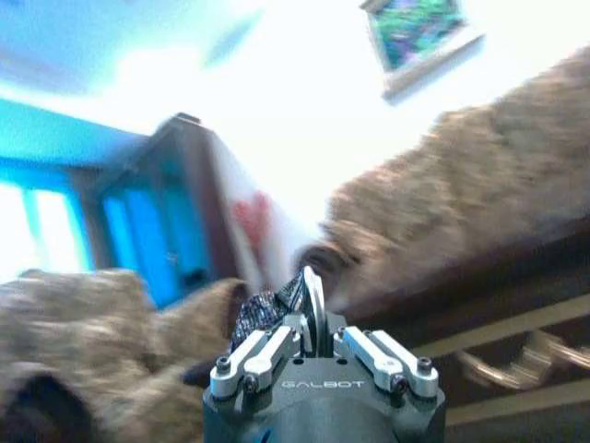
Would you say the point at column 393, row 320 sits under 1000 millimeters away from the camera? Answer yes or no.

Yes.

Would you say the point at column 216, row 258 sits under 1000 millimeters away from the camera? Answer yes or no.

No.

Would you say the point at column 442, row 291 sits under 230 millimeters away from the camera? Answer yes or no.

No.

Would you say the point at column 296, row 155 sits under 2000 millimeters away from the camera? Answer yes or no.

No.

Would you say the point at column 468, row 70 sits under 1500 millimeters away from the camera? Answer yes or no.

No.

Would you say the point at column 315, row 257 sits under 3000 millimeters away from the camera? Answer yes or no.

Yes.

